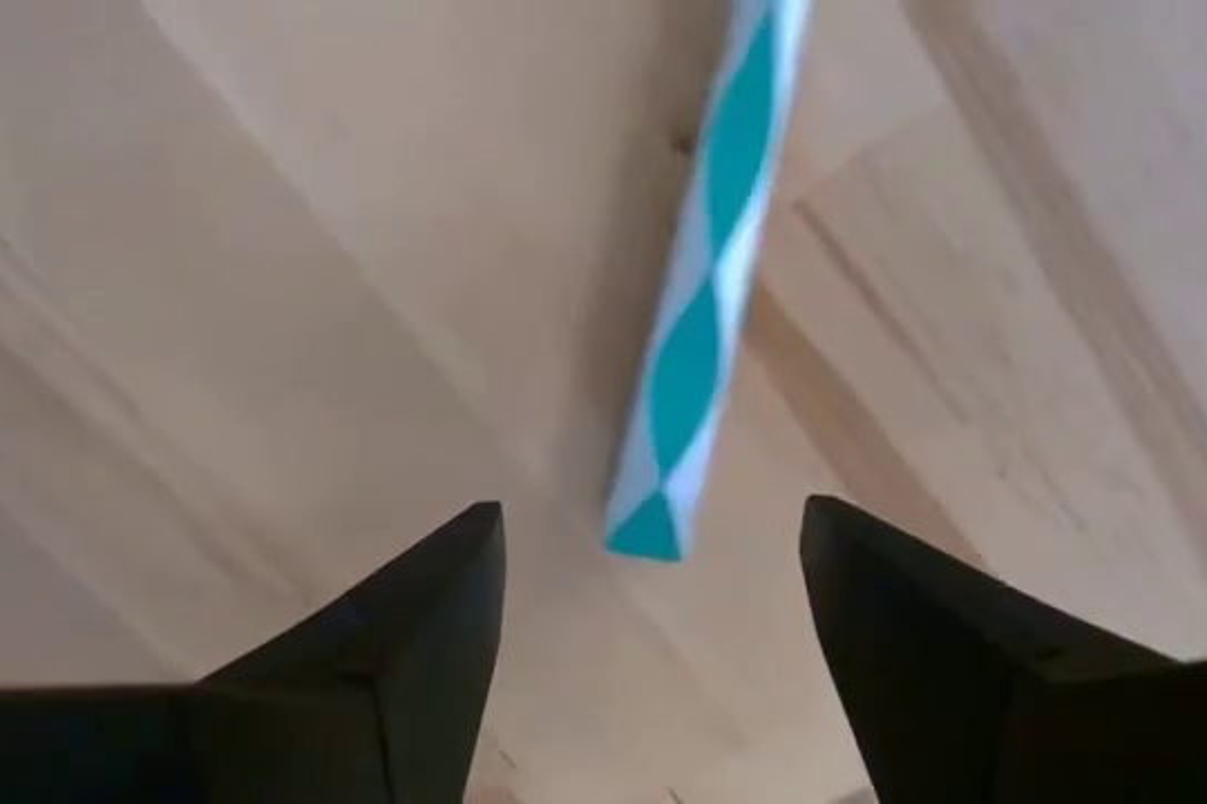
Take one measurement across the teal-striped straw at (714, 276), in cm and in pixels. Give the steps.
True span ≈ 1.1 cm
Edge pixels: (671, 266), (749, 285)
Apparent span = sqrt((749 - 671)^2 + (285 - 266)^2) = 80 px
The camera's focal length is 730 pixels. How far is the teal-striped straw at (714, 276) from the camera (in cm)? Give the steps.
Distance = focal length * true span / apparent span = 730 * 1.1 / 80 = 10.0 cm
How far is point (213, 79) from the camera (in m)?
0.108
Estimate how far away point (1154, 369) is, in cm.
11.4
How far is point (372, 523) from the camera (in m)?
0.135
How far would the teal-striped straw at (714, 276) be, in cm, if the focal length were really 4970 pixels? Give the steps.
Distance = focal length * true span / apparent span = 4970 * 1.1 / 80 = 68.3 cm
